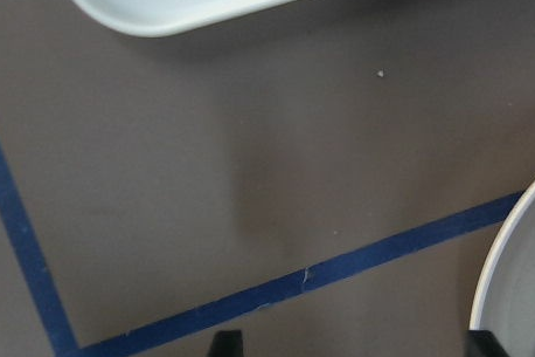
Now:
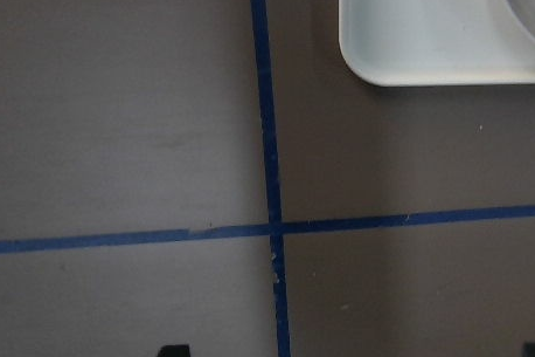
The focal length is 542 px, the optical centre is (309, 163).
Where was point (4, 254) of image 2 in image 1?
out of view
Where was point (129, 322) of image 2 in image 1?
out of view
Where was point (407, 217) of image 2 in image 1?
[305, 274]
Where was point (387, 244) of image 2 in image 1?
[287, 334]
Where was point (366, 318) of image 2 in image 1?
out of view
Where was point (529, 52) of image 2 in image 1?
out of view
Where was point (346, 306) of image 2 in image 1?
out of view
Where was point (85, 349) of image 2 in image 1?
out of view
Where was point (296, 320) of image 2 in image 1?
out of view
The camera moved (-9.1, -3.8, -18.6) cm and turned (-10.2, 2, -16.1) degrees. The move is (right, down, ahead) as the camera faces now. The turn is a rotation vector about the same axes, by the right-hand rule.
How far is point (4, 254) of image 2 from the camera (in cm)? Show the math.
In image 1: out of view, so can't triangulate
Depth ≈ 39.8 cm
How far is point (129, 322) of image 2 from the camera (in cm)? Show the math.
In image 1: out of view, so can't triangulate
Depth ≈ 42.4 cm
